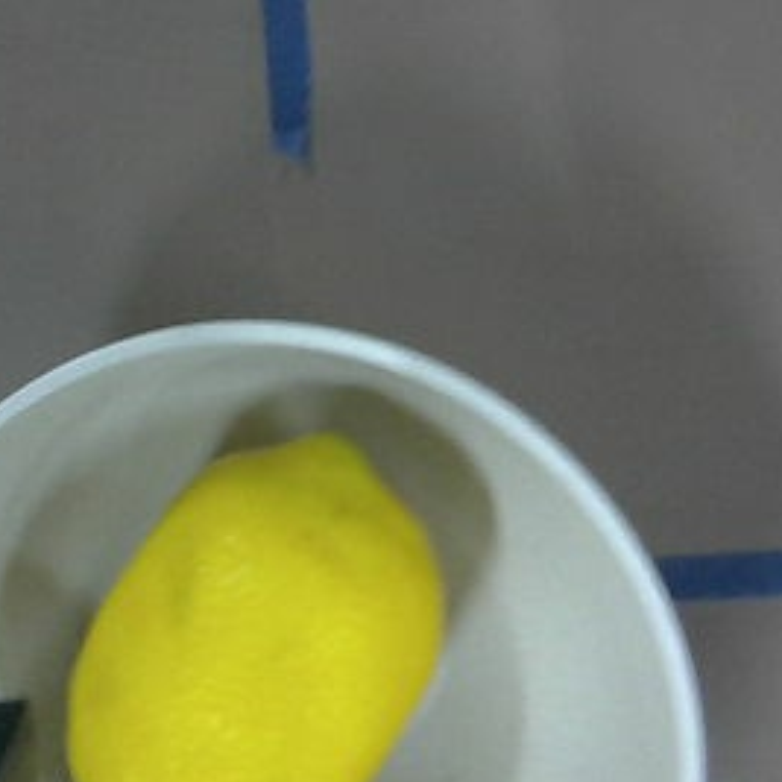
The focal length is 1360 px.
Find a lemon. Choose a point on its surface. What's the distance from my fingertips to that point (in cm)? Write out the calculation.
Where the fingertips would meet: at (440, 725), depth ≈ 16.0 cm
Lemon: at (259, 654), depth ≈ 24.7 cm
Ahead = object depth − fingertip depth = 24.7 − 16.0 = 8.7 cm
Right of the fingertips ≈ -2.6 cm
Down from the fingertips ≈ 1.8 cm
Distance = √(ahead² + right² + down²) = √(8.7² + (-2.6)² + 1.8²) = 9.3 cm
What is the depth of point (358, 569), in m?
0.25
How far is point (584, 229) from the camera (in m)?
0.29
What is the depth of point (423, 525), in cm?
29.6
